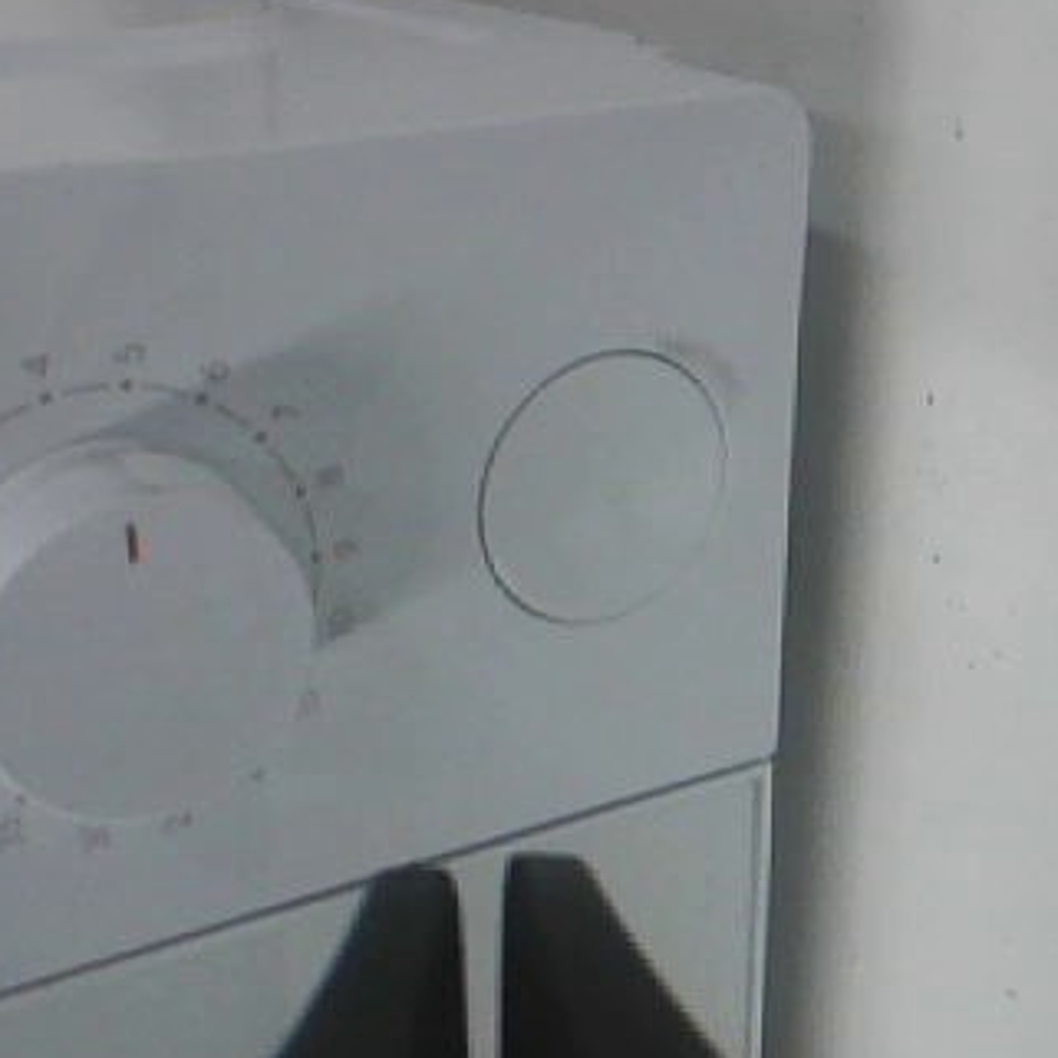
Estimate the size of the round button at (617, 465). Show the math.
True size ≈ 3.5 cm
Edge pixels: (521, 601), (686, 371)
Size in the image = √((686 - 521)² + (601 - 371)²) = 283 px
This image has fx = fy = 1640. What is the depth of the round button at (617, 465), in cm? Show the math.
Distance = focal length × true size / size in the image = 1640 × 3.5 / 283 = 20.3 cm
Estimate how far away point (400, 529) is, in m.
0.194
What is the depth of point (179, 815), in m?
0.195
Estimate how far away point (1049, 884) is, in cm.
20.3
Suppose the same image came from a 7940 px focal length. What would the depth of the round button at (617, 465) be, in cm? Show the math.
Distance = focal length × true size / size in the image = 7940 × 3.5 / 283 = 98.2 cm
